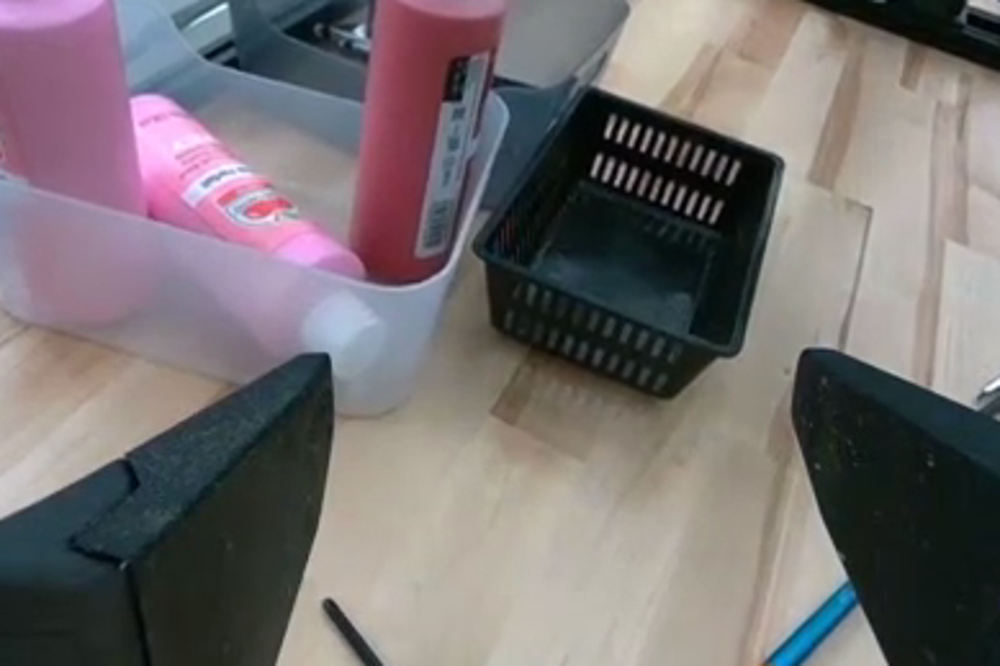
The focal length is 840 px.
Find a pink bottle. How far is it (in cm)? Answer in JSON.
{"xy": [440, 1], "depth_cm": 29.8}
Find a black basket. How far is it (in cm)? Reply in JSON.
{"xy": [623, 243], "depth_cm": 43.8}
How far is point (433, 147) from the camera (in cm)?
32.9
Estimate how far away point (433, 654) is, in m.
0.265
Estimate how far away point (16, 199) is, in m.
0.281
